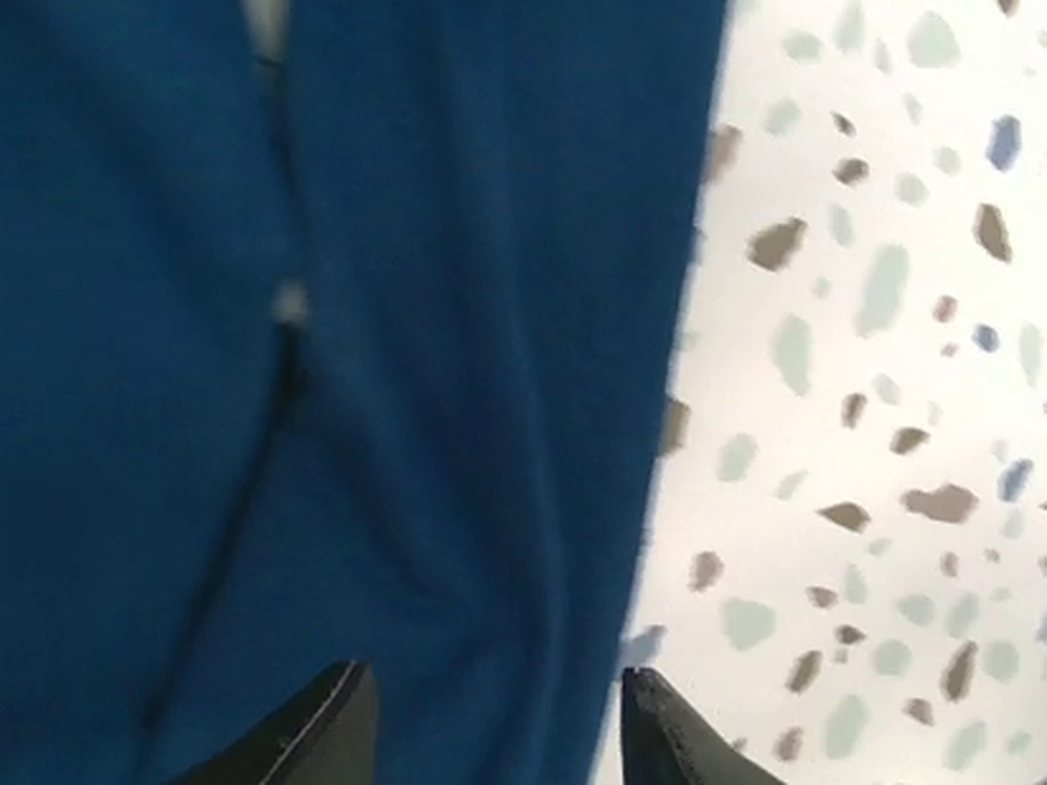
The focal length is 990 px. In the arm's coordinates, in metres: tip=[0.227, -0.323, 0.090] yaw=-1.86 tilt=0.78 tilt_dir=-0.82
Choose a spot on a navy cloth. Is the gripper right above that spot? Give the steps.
Navy cloth: at (39, 539)
Where the gripper would land: (346, 572)
Error right in the image ≈ -0.059 m
Error up in the image ≈ 0.013 m
Image right, in the arm's axes = (cos(yaw), sin(yaw)) = (cos(-1.86), sin(-1.86)) = (-0.285, -0.958)
Image up, in the arm's axes = (-sin(yaw), cos(yaw)) = (0.958, -0.285)
Move = error right × image right + error up × image up = -0.059 × (-0.285, -0.958) + 0.013 × (0.958, -0.285) = (0.029, 0.053) m
Target = tip + move = (0.227, -0.323) + (0.029, 0.053) = (0.256, -0.270) m
Distance to move = √(0.029² + 0.053²) = 0.060 m
Lined up (within 0.02 m)? 0.060 ≥ 0.02, so no
